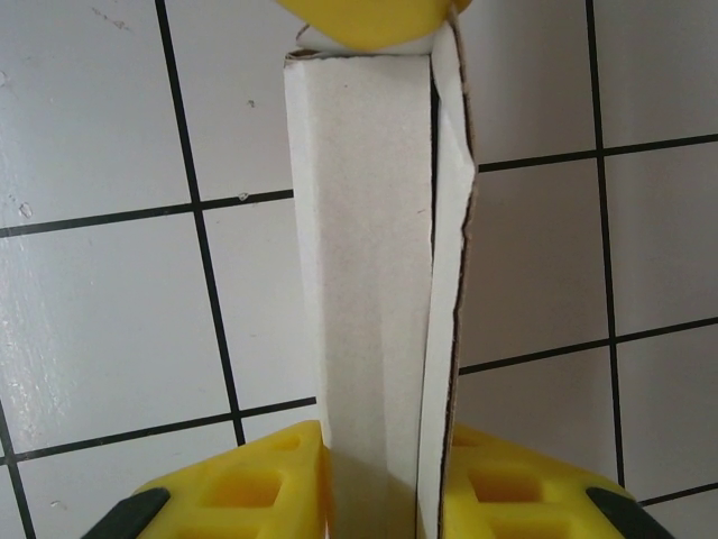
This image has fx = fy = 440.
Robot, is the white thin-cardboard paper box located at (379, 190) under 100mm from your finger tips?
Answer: Yes
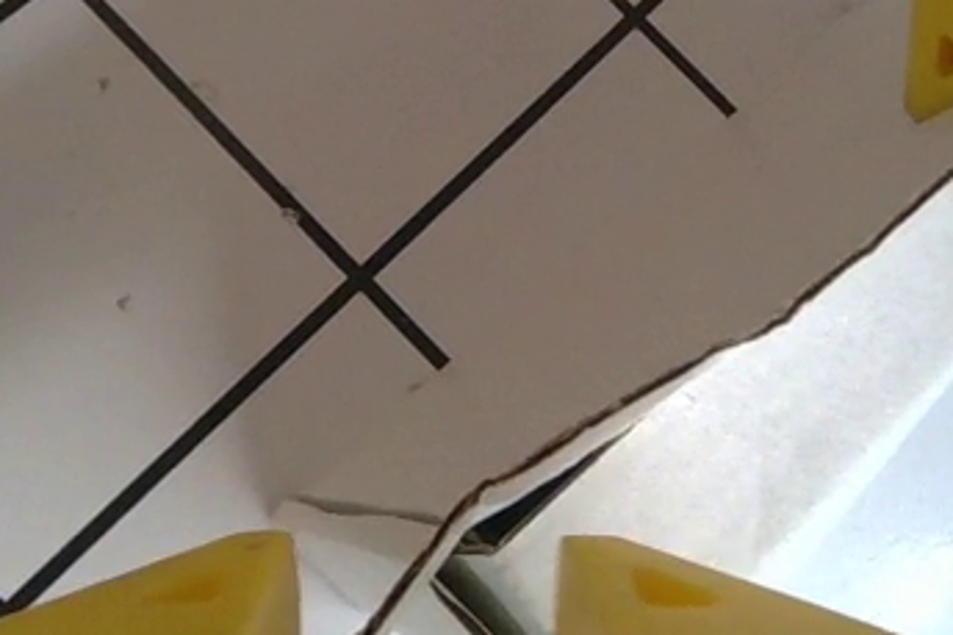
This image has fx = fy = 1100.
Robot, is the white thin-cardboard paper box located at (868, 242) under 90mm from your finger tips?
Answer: Yes
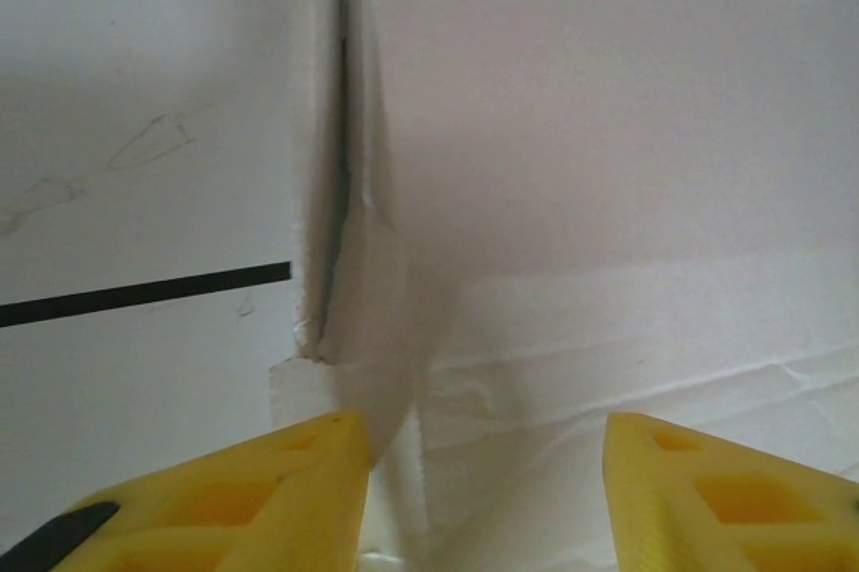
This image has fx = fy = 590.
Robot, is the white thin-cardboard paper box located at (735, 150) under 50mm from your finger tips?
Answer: No
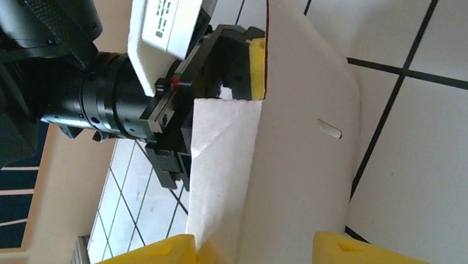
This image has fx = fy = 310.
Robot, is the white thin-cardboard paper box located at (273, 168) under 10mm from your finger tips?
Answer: No
